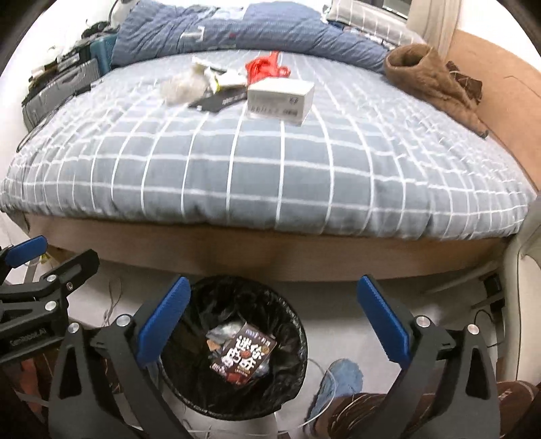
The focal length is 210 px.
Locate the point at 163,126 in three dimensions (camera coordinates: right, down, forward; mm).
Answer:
(-142, -118, 217)

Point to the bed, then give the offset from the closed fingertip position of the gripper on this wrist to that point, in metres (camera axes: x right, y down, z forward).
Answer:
(271,175), offset (-0.005, -0.079, 0.067)

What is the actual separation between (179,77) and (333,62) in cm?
76.0

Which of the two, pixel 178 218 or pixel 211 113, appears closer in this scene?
pixel 178 218

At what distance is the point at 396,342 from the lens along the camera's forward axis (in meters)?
0.06

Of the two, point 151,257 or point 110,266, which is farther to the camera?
point 110,266

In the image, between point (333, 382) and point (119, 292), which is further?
point (119, 292)

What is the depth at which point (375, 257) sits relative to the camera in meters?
0.31

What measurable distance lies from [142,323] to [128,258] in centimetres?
37.8

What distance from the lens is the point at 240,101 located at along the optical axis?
0.895 ft

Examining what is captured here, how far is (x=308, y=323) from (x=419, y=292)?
461 millimetres

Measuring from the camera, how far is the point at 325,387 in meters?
0.43

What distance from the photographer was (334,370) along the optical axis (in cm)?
46.1

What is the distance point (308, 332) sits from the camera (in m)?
0.55

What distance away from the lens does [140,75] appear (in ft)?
1.47

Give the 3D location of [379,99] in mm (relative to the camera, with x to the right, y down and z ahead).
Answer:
(240, -278, 379)

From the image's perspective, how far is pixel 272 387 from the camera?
30.0 centimetres

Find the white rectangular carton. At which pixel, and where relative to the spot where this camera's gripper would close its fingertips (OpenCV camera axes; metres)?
(280, 97), offset (0.005, -0.176, 0.078)

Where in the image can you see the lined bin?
[233, 402]

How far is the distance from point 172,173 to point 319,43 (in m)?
0.95
